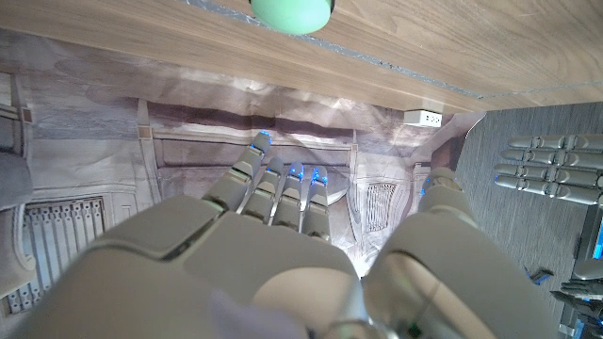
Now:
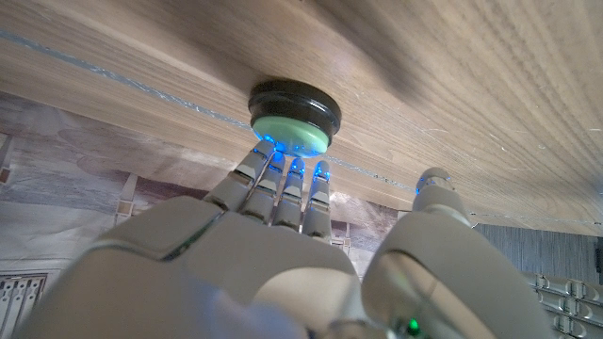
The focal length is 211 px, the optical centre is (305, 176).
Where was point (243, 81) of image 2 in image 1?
out of view
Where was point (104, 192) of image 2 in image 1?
[121, 121]
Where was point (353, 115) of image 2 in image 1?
out of view
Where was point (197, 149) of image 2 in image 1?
[194, 66]
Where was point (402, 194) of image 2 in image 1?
[408, 85]
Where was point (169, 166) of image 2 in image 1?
[172, 87]
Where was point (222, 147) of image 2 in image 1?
[220, 56]
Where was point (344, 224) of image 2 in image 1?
[350, 131]
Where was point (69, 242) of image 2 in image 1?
[108, 170]
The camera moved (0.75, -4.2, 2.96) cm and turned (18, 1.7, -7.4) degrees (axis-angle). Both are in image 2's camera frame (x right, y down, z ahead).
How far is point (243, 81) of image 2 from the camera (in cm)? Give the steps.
Same point in image 1: out of view, so can't triangulate
Depth by eye: about 17.0 cm
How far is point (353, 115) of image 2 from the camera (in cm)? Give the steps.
Same point in image 1: out of view, so can't triangulate
Depth by eye: about 18.7 cm
